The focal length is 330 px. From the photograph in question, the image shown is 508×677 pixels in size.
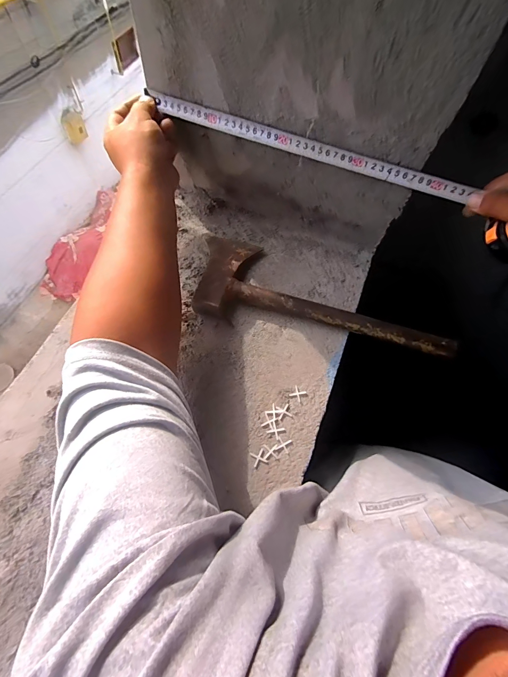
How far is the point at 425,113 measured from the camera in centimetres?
35.7

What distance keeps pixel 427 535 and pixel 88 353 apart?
0.345 m

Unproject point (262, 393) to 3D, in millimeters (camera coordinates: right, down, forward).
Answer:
(10, 69, 419)

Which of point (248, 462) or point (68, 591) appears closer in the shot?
point (68, 591)

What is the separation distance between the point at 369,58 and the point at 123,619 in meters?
0.485

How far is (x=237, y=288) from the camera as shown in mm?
458

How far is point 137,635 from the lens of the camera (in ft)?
0.514

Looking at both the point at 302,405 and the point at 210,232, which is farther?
the point at 210,232

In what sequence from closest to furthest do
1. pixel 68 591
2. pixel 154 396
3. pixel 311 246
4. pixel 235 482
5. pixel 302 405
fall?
pixel 68 591 → pixel 154 396 → pixel 235 482 → pixel 302 405 → pixel 311 246

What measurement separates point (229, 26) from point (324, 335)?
36.8 cm

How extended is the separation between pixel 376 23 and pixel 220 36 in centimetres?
16.7

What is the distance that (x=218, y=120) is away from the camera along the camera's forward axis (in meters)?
0.444

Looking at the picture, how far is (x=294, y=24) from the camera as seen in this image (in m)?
0.336

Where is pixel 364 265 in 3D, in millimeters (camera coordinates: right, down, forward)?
(173, -115, 522)

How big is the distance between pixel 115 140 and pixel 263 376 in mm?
343

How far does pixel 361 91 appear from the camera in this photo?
36.1cm

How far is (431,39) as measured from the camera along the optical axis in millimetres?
307

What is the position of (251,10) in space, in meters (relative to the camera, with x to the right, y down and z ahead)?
(-0.002, -0.334, 0.339)

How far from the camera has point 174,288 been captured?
390mm

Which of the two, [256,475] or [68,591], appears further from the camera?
[256,475]

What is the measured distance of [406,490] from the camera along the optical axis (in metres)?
0.386

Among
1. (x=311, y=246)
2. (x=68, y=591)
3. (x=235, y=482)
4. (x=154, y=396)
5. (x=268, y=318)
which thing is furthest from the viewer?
(x=311, y=246)

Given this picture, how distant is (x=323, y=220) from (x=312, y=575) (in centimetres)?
45.9
